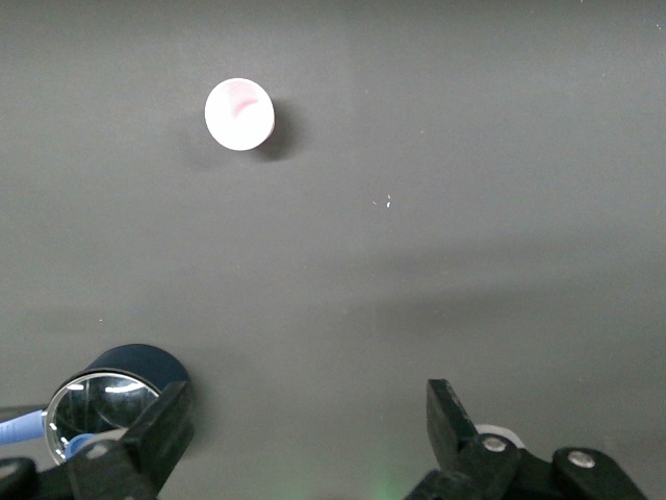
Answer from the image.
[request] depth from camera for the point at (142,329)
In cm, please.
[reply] 59.0
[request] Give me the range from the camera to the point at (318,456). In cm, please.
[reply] 64.5
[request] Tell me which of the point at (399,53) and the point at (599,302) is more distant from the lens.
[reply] point at (599,302)
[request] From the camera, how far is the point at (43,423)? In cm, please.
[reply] 52.8
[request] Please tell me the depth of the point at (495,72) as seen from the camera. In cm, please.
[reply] 51.2
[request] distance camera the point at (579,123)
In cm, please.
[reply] 52.7
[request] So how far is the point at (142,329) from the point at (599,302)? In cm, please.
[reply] 67.5
